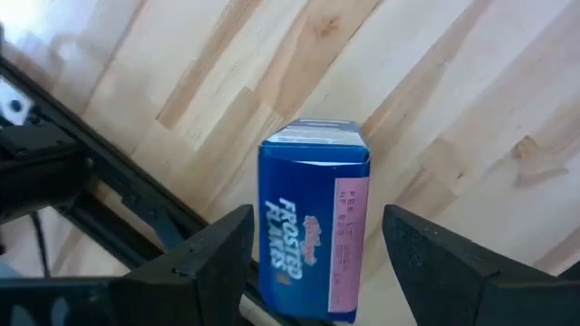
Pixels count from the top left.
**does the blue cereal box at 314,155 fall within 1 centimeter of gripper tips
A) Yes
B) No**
B)

